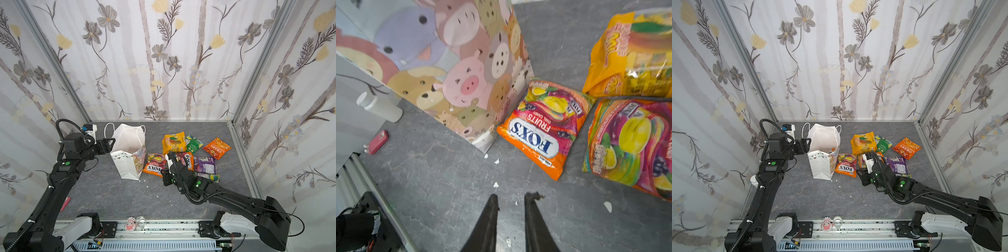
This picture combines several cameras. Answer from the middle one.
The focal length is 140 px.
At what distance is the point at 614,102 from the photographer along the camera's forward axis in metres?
0.22

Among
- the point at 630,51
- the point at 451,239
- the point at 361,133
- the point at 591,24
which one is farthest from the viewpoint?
the point at 361,133

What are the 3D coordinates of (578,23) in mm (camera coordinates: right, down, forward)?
(195, -252, 355)

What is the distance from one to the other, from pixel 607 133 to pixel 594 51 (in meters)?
0.18

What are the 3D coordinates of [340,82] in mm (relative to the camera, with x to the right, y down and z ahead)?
(-505, -126, 462)

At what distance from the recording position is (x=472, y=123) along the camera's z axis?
233 millimetres

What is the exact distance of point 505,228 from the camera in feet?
0.79

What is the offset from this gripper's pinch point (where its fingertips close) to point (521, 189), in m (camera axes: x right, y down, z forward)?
(0.028, 0.058, 0.158)

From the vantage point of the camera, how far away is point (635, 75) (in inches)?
7.25

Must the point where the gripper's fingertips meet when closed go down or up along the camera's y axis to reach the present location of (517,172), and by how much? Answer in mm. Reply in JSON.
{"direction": "down", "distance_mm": 34}

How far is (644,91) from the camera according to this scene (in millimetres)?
196

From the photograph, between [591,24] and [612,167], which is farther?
[591,24]

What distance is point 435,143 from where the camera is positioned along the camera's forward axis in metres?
0.39

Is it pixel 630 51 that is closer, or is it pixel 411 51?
pixel 411 51

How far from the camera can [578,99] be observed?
24.8 centimetres

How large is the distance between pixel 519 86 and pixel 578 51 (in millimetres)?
167

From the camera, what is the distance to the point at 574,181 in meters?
0.23

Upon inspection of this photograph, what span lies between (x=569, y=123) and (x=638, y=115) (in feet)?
0.30

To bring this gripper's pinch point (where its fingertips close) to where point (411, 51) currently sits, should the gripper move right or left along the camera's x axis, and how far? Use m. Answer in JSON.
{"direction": "left", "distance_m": 0.088}

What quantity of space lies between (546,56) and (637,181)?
0.30 meters

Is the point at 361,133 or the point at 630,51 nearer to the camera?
the point at 630,51

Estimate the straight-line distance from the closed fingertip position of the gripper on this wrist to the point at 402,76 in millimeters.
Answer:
144

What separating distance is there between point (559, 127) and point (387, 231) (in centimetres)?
40.8

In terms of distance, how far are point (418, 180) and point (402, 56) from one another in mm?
314

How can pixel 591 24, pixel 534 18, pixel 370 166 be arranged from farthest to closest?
pixel 370 166 → pixel 534 18 → pixel 591 24

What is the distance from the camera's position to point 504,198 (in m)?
0.26

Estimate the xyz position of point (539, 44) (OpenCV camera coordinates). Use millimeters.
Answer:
(99, -210, 380)
